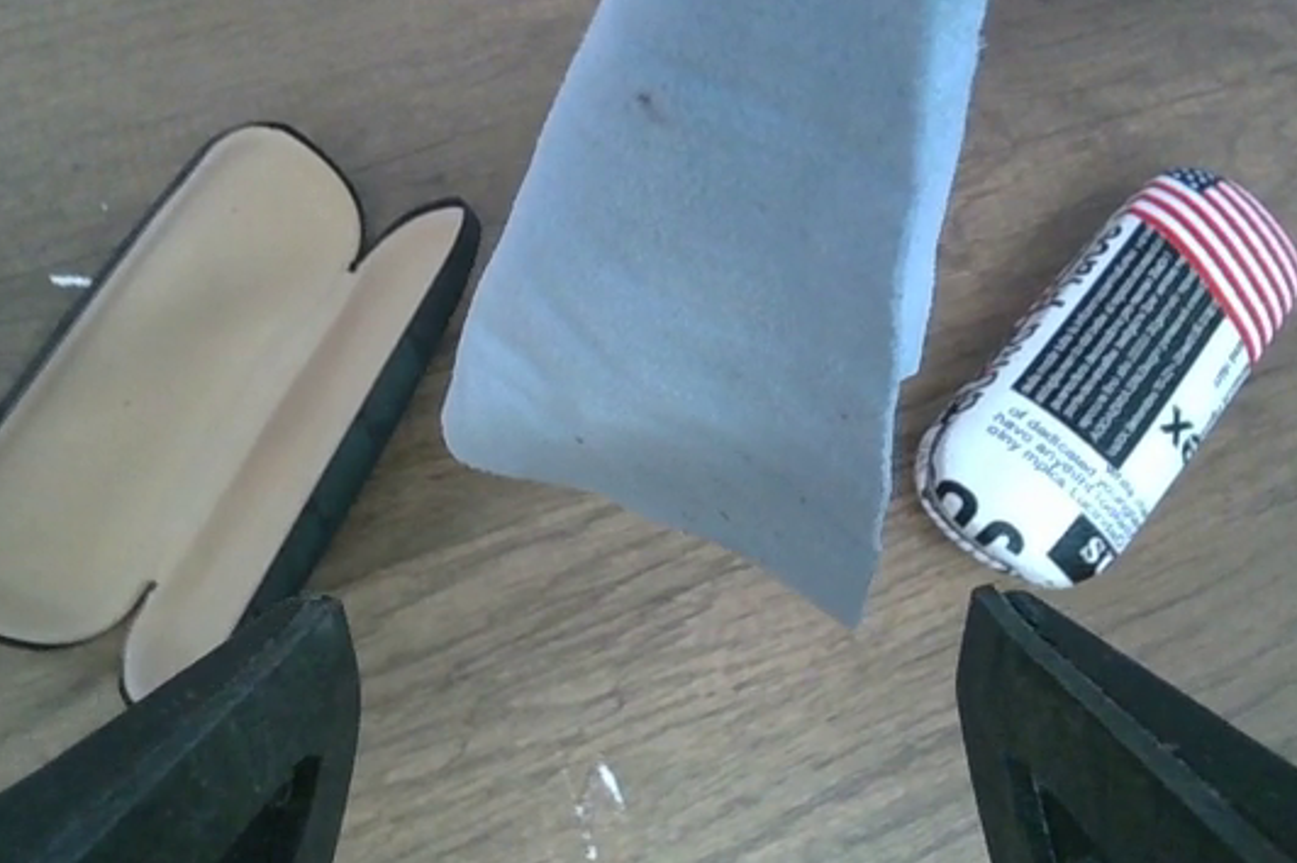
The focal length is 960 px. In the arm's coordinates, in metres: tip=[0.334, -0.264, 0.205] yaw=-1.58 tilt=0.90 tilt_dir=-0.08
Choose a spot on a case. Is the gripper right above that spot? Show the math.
Case: at (164, 479)
Going straight down, the gripper lands at: (604, 735)
Offset right in the picture ≈ -0.130 m
Offset up in the picture ≈ 0.069 m
Picture right, in the arm's axes = (cos(yaw), sin(yaw)) = (cos(-1.58), sin(-1.58)) = (-0.009, -1.000)
Picture up, in the arm's axes = (-sin(yaw), cos(yaw)) = (1.000, -0.009)
Move = offset right × picture right + offset up × picture up = -0.130 × (-0.009, -1.000) + 0.069 × (1.000, -0.009) = (0.070, 0.129) m
New position = tip + move = (0.334, -0.264) + (0.070, 0.129) = (0.404, -0.135) m
Distance to move = √(0.070² + 0.129²) = 0.147 m
Lined up (within 0.02 m)? 0.147 ≥ 0.02, so no
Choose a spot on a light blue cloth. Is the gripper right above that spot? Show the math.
Light blue cloth: at (700, 308)
Going straight down, the gripper lands at: (604, 735)
Offset right in the picture ≈ 0.003 m
Offset up in the picture ≈ 0.027 m
Picture right, in the arm's axes = (cos(yaw), sin(yaw)) = (cos(-1.58), sin(-1.58)) = (-0.009, -1.000)
Picture up, in the arm's axes = (-sin(yaw), cos(yaw)) = (1.000, -0.009)
Move = offset right × picture right + offset up × picture up = 0.003 × (-0.009, -1.000) + 0.027 × (1.000, -0.009) = (0.027, -0.003) m
New position = tip + move = (0.334, -0.264) + (0.027, -0.003) = (0.361, -0.267) m
Distance to move = √(0.027² + (-0.003)²) = 0.027 m
Lined up (within 0.02 m)? 0.027 ≥ 0.02, so no
